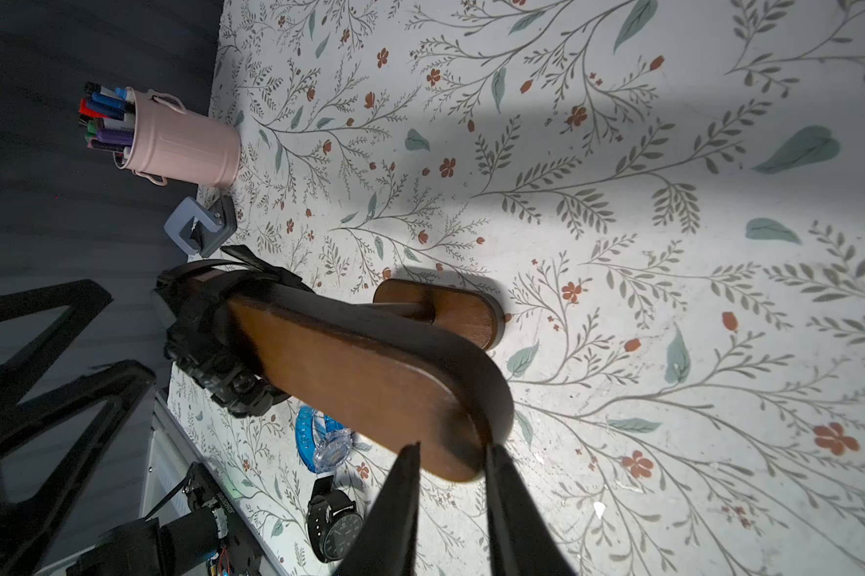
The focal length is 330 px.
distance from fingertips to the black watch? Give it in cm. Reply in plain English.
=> Measured at the fingertips, my distance to the black watch is 28.9 centimeters.
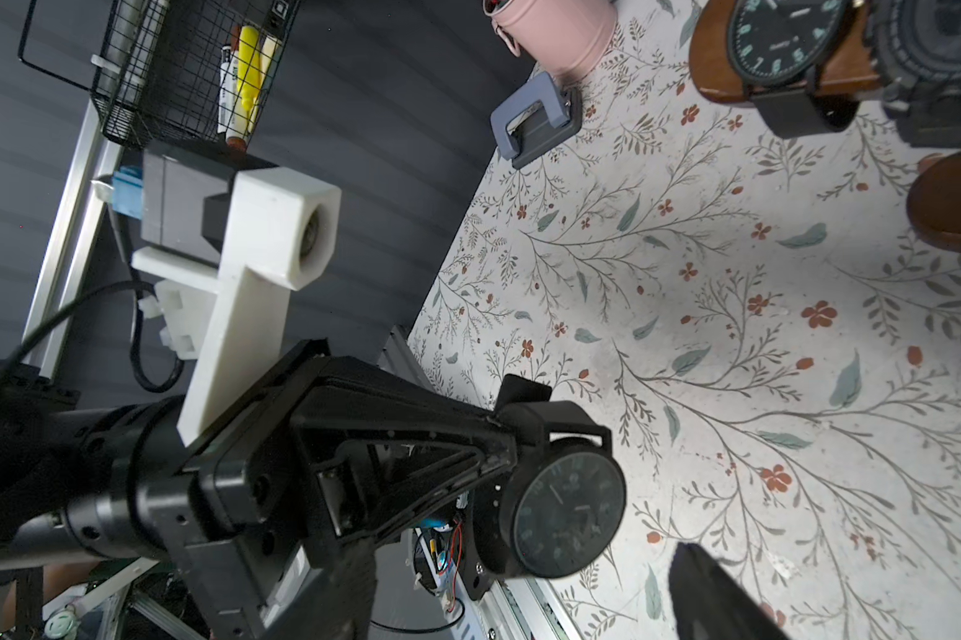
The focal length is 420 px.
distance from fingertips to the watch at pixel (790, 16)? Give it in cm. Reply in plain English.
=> Measured at the fingertips, my distance to the watch at pixel (790, 16) is 18.5 centimeters.
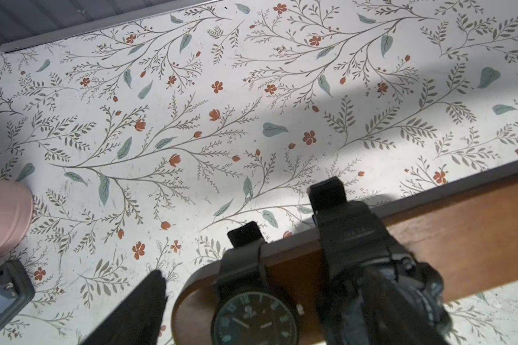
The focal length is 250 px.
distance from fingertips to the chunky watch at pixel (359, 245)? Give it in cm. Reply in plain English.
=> Measured at the fingertips, my distance to the chunky watch at pixel (359, 245) is 4.7 centimeters.
